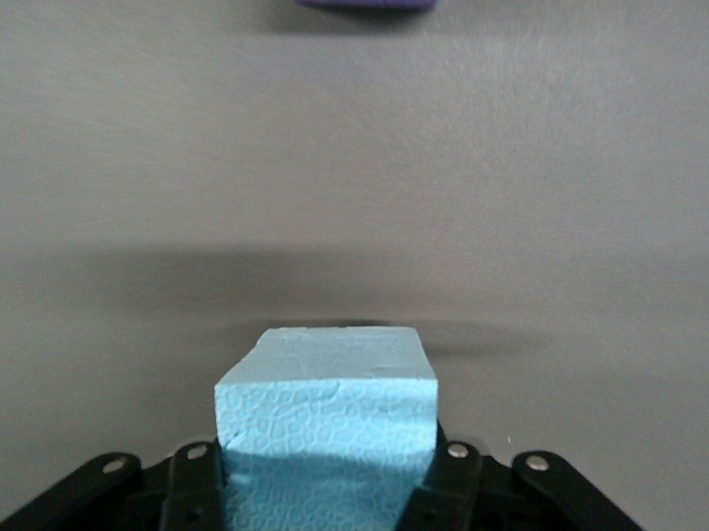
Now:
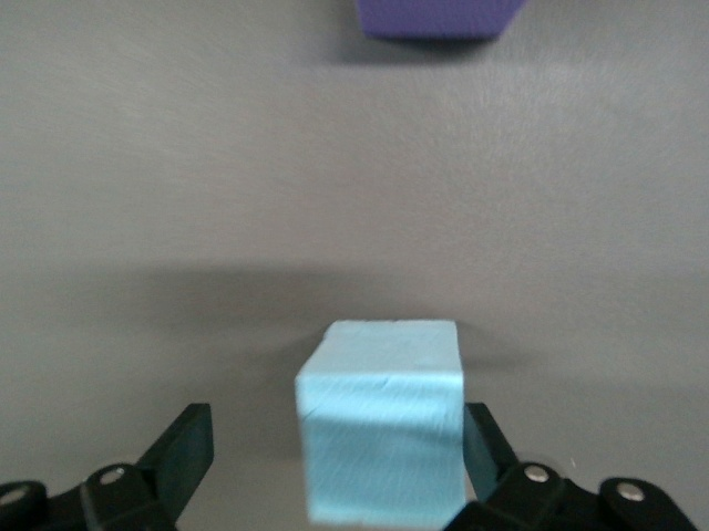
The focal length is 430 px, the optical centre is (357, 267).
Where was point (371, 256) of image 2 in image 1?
[305, 233]
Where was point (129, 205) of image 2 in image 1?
[52, 179]
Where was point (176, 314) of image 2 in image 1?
[107, 293]
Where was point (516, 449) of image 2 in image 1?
[450, 431]
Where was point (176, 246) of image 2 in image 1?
[104, 222]
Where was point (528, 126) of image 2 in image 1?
[464, 101]
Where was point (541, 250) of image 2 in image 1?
[476, 229]
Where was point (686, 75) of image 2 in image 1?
[620, 52]
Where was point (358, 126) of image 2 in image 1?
[289, 99]
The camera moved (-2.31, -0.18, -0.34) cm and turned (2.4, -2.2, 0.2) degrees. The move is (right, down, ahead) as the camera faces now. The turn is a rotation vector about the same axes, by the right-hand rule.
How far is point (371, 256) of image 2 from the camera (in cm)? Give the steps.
Match in image 1: (305, 233)
Lens distortion: small
Corrected for the turn = (305, 233) rotated by (-2.4, 2.2, -0.2) degrees = (322, 251)
Disparity in x = 322 - 371 = -49 px
Pixels from centre = 322 - 357 = -35 px
Depth = (focal length · move right - pixels from centre · move ahead) / disparity = (430 · (-2.31) - (-35) · (-0.34)) / (-49) = (-993.3 - 11.9) / (-49) = -1005.2 / (-49) = 20.5 cm
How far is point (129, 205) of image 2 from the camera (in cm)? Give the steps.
Match in image 1: (52, 179)
Lens distortion: small
Corrected for the turn = (52, 179) rotated by (-2.4, 2.2, -0.2) degrees = (78, 201)
Disparity in x = 78 - 129 = -51 px
Pixels from centre = 78 - 357 = -279 px
Depth = (focal length · move right - pixels from centre · move ahead) / disparity = (430 · (-2.31) - (-279) · (-0.34)) / (-51) = (-993.3 - 94.86) / (-51) = -1088.16 / (-51) = 21.3 cm
